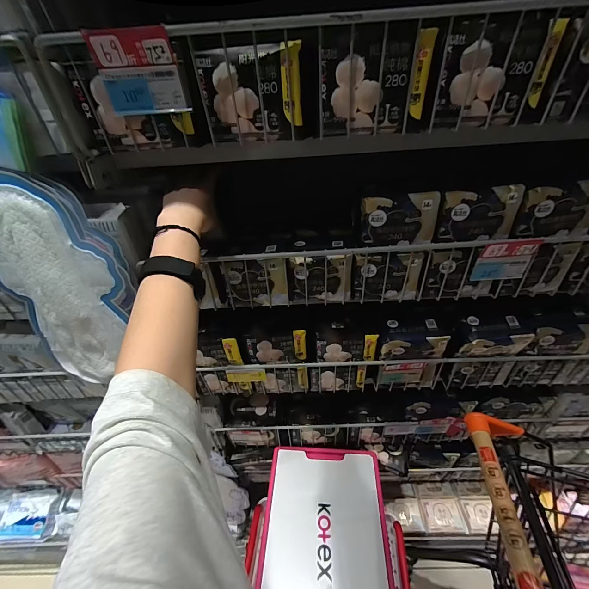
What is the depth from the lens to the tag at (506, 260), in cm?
43.4
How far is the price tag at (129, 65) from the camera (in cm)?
29.4
